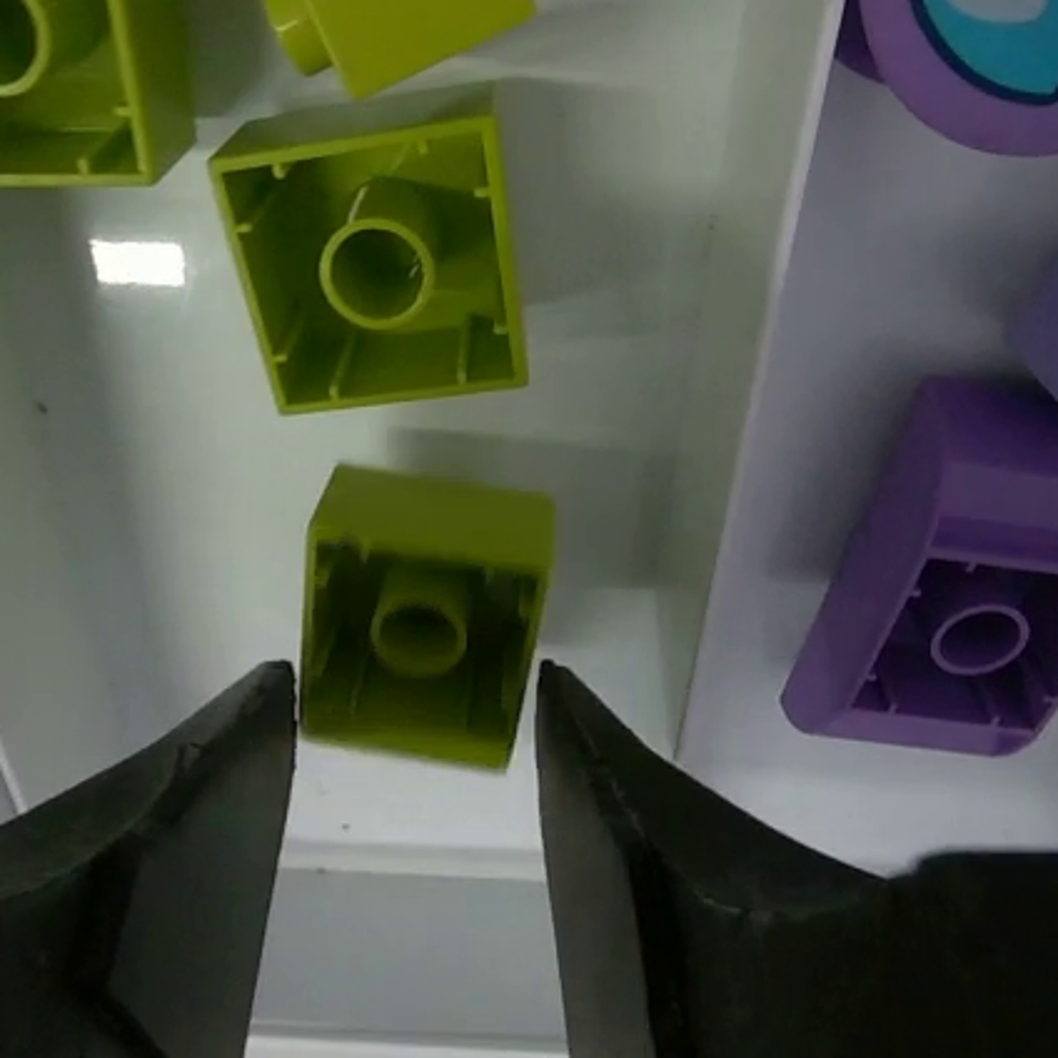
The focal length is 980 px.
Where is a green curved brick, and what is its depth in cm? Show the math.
Location: (430, 567)
Edges: (398, 753), (441, 479)
Apparent size = √((441 − 398)² + (753 − 479)²) = 277 px
True size ≈ 4.1 cm
Depth = focal length × true size / apparent size = 980 × 4.1 / 277 = 14.5 cm
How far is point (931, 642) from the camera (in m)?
0.140
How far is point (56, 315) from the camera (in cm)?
14.2
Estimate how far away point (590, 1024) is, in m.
0.098
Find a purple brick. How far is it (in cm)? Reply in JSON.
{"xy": [1006, 542], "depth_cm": 13.0}
